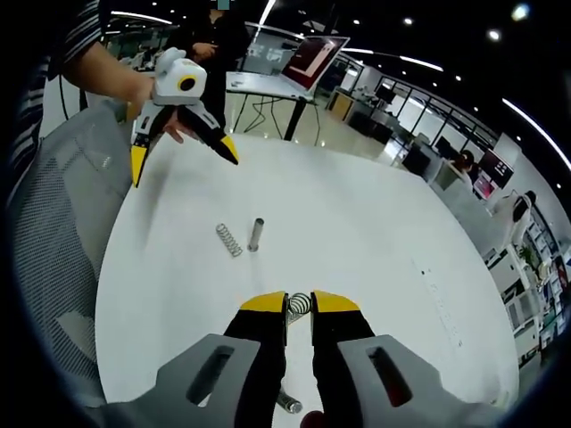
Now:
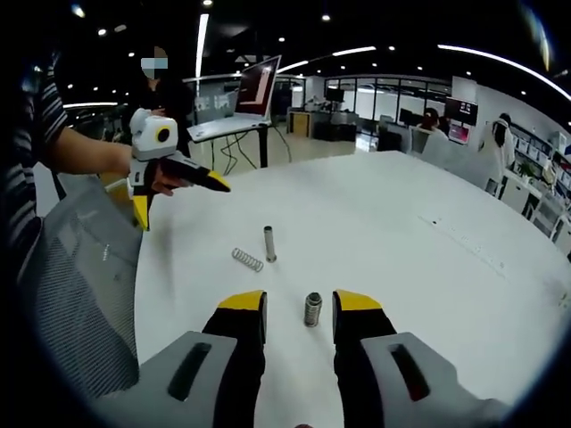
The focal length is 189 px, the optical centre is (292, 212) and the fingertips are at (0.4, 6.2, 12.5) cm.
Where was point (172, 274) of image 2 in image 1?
[153, 219]
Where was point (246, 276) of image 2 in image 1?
[223, 256]
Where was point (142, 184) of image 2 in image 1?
[147, 132]
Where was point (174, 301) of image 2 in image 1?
[144, 251]
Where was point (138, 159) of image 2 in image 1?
[154, 101]
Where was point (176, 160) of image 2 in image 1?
[194, 112]
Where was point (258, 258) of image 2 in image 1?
[239, 243]
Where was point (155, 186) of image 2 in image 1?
[166, 129]
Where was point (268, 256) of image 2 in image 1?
[251, 244]
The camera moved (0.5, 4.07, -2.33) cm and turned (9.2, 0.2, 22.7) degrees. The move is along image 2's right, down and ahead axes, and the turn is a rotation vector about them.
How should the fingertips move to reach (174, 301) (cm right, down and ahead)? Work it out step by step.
In image 1: (144, 251)
Lens distortion: too large to triangulate
Depth by eye ≈ 19.9 cm
Right of the camera ≈ -16.1 cm
Down from the camera ≈ 12.2 cm
Offset = (right, down, depth) − fingertips = (-16.1, 12.2, 19.9) − (0.4, 6.2, 12.5) = (-16.5, 6.0, 7.4) cm
Between the fingers? no
